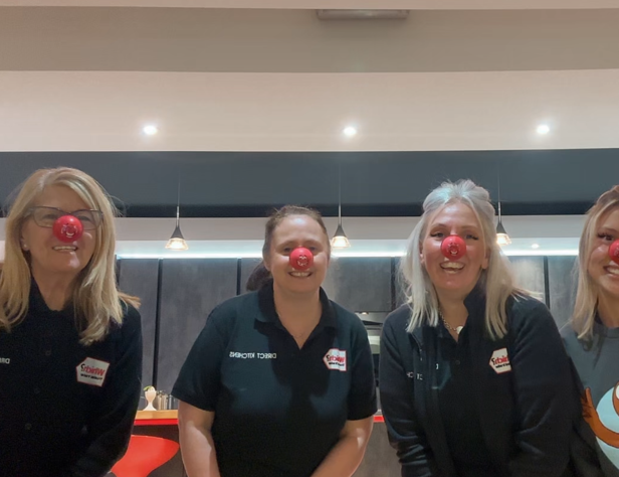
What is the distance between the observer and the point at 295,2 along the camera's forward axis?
9.66 feet

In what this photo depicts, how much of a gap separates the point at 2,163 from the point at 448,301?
16.8 ft

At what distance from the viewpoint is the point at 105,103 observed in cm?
342

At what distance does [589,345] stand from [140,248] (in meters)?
6.45

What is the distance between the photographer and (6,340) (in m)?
1.45

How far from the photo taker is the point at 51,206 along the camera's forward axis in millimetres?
1548

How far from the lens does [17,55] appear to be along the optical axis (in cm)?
308

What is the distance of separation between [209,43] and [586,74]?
2.07 metres

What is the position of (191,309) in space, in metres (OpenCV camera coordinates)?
(-1.49, 0.90, 7.09)

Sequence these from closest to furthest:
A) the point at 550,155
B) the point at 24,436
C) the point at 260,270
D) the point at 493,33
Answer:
1. the point at 24,436
2. the point at 260,270
3. the point at 493,33
4. the point at 550,155

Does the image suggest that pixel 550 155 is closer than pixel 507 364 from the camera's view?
No

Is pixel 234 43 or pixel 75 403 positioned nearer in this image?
pixel 75 403

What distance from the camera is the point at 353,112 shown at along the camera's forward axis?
355 centimetres

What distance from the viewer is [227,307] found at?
5.55ft

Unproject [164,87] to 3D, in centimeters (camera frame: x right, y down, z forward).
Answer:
(-82, -85, 324)

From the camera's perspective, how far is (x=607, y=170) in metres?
5.44

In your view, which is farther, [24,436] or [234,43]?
[234,43]

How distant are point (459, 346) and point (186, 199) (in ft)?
18.2

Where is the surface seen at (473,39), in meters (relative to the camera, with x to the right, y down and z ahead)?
(0.91, -1.09, 3.09)

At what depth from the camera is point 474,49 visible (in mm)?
3080

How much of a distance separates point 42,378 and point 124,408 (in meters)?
0.22

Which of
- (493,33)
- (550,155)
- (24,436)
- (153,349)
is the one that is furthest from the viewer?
(153,349)

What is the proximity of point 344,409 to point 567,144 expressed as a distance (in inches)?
123
